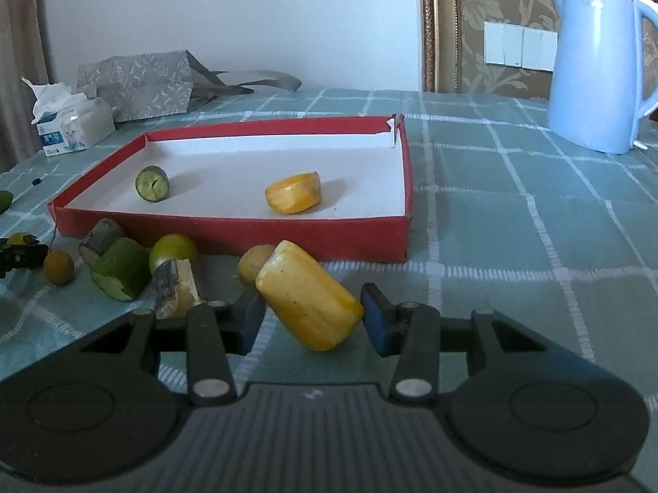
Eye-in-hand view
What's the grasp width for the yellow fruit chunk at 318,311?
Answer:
1.0 inches
